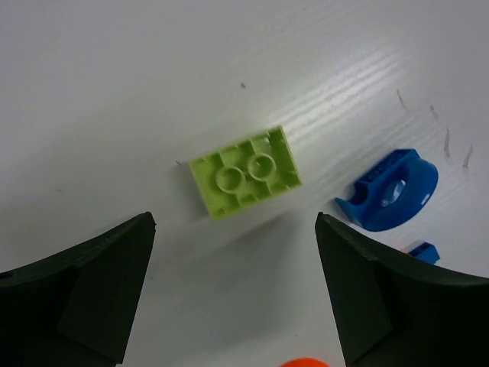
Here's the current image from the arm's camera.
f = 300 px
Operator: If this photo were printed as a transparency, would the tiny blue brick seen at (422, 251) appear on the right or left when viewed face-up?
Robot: Right
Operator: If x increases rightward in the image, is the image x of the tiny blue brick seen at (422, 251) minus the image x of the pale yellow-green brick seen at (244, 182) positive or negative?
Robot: Positive
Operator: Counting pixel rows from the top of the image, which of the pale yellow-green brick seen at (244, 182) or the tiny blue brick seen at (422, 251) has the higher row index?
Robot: The tiny blue brick
